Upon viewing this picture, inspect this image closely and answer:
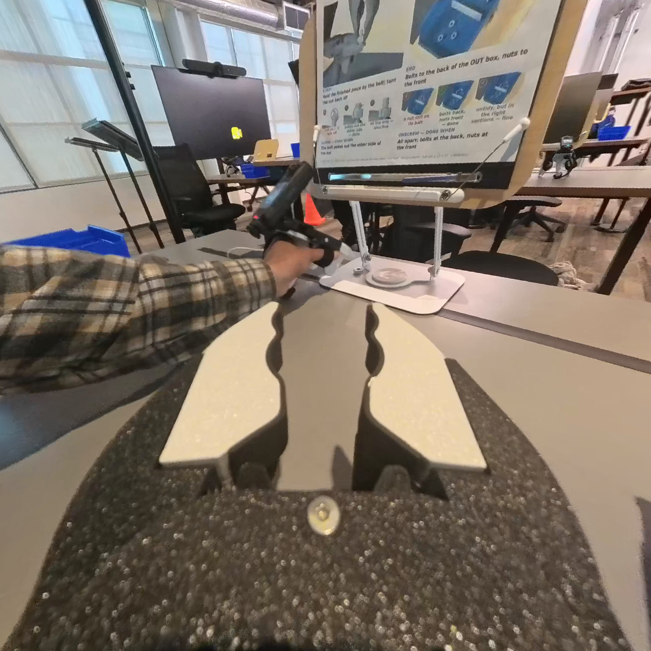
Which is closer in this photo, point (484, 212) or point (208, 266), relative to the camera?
point (208, 266)

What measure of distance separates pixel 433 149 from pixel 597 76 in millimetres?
1913

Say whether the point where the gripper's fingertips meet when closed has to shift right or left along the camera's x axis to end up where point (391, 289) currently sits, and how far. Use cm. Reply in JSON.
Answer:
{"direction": "right", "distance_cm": 11.3}

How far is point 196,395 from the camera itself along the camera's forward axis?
77 mm

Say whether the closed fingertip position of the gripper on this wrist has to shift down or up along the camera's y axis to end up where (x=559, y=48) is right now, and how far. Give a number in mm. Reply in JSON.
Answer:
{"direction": "up", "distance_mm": 240}

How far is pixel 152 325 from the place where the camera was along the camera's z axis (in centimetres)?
28.1

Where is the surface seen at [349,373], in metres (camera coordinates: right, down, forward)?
(0.028, 0.054, 0.311)

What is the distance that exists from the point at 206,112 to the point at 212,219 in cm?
248.2

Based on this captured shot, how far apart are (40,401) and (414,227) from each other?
1018mm

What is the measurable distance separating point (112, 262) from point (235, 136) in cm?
483.4

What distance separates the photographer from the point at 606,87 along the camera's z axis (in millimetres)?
2375

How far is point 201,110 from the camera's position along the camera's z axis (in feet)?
11.919

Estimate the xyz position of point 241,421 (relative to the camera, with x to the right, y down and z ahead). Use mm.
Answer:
(-21, 24, 70)

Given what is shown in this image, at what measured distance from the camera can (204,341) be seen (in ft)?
1.074

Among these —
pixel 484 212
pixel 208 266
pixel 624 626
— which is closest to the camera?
pixel 624 626

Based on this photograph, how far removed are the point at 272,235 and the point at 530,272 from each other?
1.145m

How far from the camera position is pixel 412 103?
32.9cm

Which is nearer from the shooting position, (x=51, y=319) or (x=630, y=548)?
(x=630, y=548)

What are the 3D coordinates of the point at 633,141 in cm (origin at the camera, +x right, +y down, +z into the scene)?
(275.9, -164.3, 244.4)

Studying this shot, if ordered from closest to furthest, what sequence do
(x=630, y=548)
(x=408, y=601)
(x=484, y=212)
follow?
(x=408, y=601)
(x=630, y=548)
(x=484, y=212)

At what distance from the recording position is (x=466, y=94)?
0.966ft

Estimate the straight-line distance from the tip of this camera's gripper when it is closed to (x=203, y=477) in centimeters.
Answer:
9.9

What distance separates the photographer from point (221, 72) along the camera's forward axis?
141.39 inches

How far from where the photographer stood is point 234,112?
395.6 centimetres

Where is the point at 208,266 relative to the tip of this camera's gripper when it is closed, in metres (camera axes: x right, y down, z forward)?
(-0.141, -0.061, 0.184)

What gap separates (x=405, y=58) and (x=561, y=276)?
197.8 cm
